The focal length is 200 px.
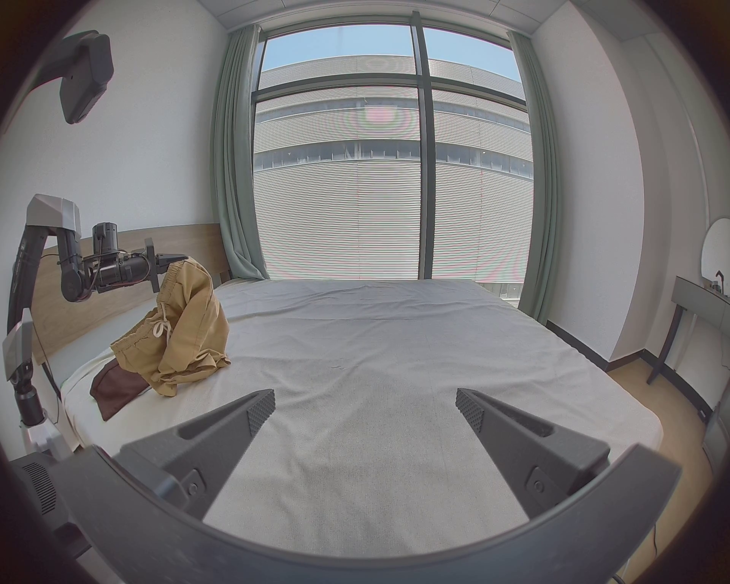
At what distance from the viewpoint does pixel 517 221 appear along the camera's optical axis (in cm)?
132.1

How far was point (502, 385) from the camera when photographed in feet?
1.341

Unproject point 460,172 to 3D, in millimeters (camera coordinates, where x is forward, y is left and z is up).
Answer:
(1251, -716, 904)

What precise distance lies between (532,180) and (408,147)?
1.103 m

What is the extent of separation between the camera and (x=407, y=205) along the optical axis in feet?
4.729

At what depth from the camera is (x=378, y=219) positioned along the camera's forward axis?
4.801 ft

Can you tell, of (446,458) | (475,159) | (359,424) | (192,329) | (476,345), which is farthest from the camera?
(475,159)

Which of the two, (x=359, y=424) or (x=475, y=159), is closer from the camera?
(x=359, y=424)

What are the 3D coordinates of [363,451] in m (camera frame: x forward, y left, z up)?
(0.291, 0.003, -0.283)

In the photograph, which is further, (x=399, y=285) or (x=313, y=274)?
(x=313, y=274)

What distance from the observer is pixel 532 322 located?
730 mm

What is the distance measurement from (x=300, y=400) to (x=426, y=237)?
52.17 inches

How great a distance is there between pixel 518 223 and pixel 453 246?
641 millimetres

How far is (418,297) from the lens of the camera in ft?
3.520

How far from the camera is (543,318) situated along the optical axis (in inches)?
51.31

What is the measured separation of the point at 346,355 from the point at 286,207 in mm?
1304

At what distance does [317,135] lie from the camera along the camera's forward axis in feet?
4.113

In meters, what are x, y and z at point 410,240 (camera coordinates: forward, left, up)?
(1.519, -0.361, 0.416)

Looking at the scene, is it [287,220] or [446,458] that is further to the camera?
[287,220]

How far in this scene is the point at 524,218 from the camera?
4.284 feet

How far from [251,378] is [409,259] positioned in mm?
1379

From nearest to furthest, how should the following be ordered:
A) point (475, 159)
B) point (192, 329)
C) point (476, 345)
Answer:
point (192, 329) < point (476, 345) < point (475, 159)

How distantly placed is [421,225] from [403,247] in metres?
0.225
